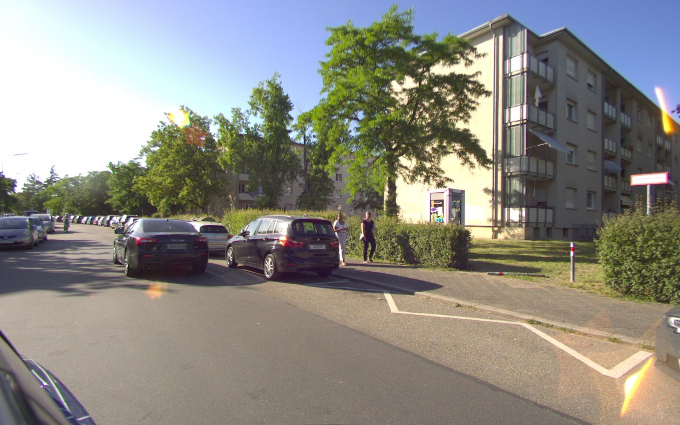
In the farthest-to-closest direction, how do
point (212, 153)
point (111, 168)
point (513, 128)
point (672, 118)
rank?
1. point (111, 168)
2. point (212, 153)
3. point (672, 118)
4. point (513, 128)

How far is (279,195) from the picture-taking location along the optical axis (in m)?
45.2

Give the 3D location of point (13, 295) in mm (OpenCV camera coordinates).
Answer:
(-6149, 1568, 6768)

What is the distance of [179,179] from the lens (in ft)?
150

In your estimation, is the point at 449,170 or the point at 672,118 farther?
the point at 672,118

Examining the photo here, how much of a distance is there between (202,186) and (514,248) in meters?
39.2

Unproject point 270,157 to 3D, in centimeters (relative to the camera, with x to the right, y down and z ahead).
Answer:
(-778, -631, 4264)

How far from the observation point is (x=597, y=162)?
2437cm

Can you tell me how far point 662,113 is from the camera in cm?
3376

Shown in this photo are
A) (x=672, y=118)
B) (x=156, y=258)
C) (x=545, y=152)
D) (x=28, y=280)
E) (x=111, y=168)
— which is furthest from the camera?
(x=111, y=168)

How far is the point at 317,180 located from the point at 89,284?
3335 cm

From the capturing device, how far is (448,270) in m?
10.1

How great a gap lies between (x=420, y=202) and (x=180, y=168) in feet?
142

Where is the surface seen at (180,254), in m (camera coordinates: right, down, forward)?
(-3.31, 0.89, 7.58)

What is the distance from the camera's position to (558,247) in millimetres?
14772

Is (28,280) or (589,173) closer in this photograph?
(28,280)

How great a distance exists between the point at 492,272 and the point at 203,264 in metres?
7.26

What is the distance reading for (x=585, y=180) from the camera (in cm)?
2310

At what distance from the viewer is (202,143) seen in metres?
49.9

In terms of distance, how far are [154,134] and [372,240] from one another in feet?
181

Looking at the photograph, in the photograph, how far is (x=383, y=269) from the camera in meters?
10.5

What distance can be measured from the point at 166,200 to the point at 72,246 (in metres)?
40.2

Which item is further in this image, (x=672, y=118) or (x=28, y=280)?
(x=672, y=118)
